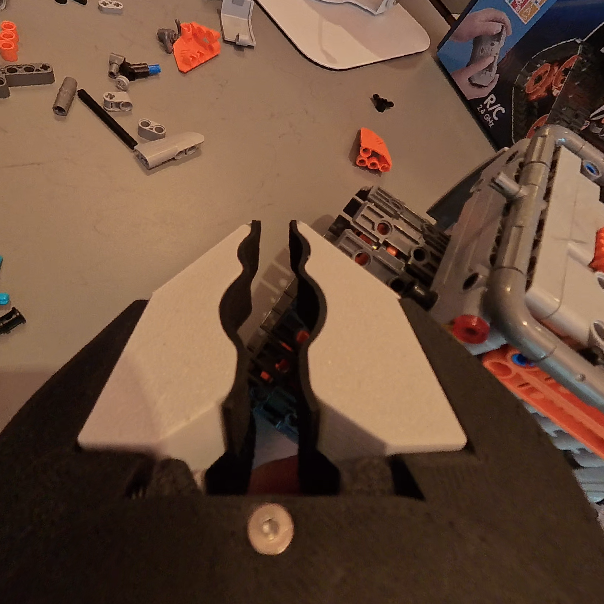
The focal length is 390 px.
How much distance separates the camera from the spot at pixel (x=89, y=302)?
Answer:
That's 166 mm.
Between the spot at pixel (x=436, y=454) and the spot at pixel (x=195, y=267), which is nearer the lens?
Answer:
It looks like the spot at pixel (x=436, y=454) is nearer.
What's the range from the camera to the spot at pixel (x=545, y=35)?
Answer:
281 mm, roughly.
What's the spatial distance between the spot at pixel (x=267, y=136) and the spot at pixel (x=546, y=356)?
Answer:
roughly 208 mm
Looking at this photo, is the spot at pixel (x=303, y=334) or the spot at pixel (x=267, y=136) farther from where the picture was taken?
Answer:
the spot at pixel (x=267, y=136)
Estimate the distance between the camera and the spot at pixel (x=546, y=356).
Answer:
The spot at pixel (x=546, y=356) sits about 93 mm away.
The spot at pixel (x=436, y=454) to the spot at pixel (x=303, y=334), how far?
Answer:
About 77 mm apart.
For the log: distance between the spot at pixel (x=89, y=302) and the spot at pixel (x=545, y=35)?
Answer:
They're about 358 mm apart.
